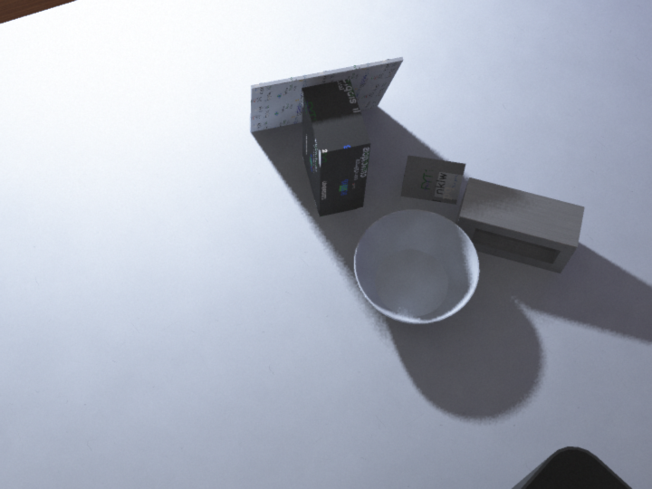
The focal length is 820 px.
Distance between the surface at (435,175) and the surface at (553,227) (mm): 125
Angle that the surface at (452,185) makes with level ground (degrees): 71
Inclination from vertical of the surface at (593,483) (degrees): 0
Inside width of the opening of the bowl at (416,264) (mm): 111
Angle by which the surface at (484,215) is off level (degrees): 0
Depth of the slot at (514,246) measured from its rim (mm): 13
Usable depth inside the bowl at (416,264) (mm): 40
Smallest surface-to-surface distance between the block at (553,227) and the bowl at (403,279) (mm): 4
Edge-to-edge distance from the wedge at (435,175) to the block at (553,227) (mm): 4
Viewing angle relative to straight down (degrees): 27
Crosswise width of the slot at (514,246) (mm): 28
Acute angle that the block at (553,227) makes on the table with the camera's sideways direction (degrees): 17
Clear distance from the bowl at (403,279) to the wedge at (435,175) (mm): 52
